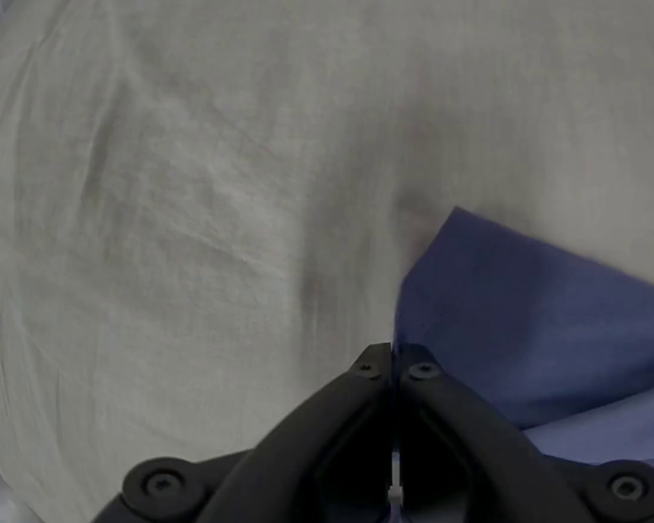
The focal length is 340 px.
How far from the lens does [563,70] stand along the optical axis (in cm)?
11.9

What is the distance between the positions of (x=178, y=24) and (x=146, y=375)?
216 mm

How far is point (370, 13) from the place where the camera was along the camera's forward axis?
0.483 feet

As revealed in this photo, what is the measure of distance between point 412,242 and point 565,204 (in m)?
0.069

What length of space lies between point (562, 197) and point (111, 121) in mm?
255

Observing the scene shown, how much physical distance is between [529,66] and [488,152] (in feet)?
0.190

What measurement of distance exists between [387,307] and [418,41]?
0.130 metres

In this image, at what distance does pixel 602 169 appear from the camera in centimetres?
11.1

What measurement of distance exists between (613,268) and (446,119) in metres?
0.100

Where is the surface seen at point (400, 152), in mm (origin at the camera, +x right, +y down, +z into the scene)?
(30, -46, 133)

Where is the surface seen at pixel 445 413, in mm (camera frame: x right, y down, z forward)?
(25, 36, 70)

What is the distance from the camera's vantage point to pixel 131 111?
174 millimetres

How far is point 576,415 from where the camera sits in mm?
106

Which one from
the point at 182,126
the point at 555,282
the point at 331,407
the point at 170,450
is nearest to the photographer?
the point at 331,407

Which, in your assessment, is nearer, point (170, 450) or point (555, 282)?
point (555, 282)

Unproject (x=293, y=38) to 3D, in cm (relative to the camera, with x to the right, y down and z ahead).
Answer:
(-2.3, -11.8, 15.5)

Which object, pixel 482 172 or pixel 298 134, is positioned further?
pixel 298 134

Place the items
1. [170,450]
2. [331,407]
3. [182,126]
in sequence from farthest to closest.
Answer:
[182,126] > [170,450] > [331,407]

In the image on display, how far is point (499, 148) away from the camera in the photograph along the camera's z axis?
4.86 inches

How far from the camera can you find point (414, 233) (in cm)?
12.7

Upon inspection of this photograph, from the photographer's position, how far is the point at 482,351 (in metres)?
0.117

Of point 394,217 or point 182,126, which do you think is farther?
point 182,126

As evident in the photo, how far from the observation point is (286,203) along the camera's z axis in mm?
140
